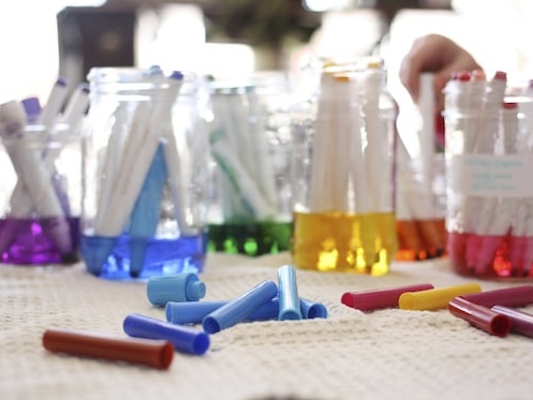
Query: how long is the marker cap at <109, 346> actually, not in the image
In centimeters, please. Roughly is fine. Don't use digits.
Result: six centimetres
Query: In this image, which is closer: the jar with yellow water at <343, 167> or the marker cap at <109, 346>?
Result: the marker cap
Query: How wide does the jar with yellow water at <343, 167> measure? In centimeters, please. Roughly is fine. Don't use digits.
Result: six centimetres
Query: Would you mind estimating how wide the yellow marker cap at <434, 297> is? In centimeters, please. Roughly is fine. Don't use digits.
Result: one centimetre
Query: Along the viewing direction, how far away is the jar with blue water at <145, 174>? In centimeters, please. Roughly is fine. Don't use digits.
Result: seventy-five centimetres
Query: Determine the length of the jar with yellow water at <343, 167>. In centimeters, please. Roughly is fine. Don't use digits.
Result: thirteen centimetres
